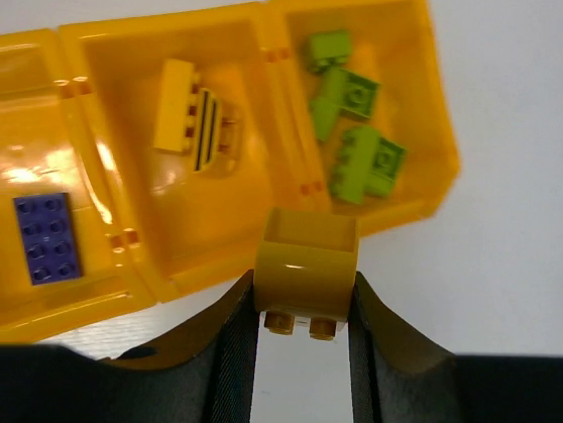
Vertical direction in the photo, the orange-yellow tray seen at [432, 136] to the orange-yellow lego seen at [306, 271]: down.
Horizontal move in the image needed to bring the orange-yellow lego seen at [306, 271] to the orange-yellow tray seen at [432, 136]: right.
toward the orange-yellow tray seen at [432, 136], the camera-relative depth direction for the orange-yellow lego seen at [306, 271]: farther
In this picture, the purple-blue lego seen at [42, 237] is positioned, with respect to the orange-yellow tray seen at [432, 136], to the left.
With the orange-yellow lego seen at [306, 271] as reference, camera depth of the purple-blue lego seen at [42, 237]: farther.
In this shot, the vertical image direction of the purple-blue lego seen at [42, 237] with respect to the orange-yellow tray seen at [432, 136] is down.
